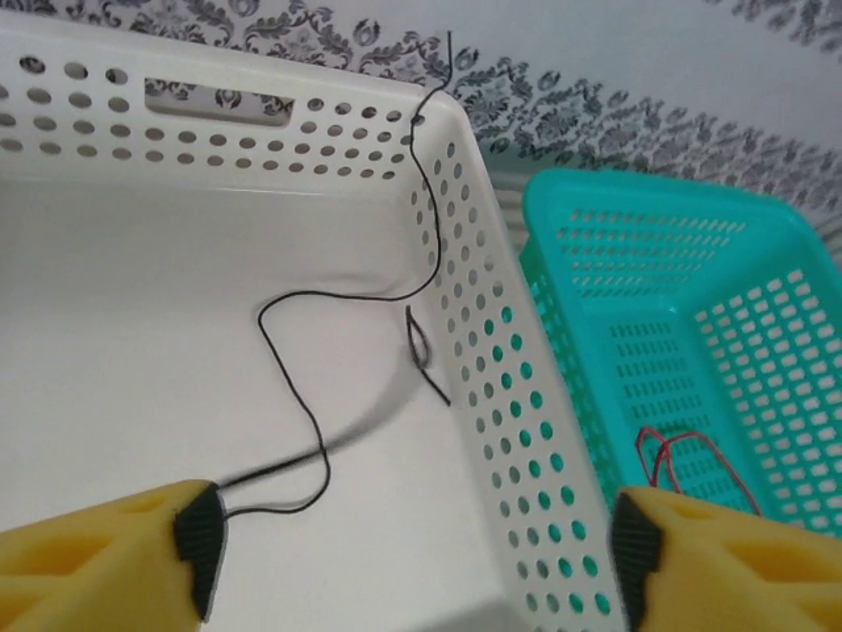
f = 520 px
**Question:** Which way across the photo must the teal basket at pixel (x=688, y=296) be dragged so that it reaches the white basket at pixel (x=145, y=246)? Answer right or left.
**Answer:** left

**Question:** If the gripper picked up the white basket at pixel (x=145, y=246), would it bring it closer to the camera or farther from the camera to place it at the teal basket at pixel (x=688, y=296)?
**Answer:** farther

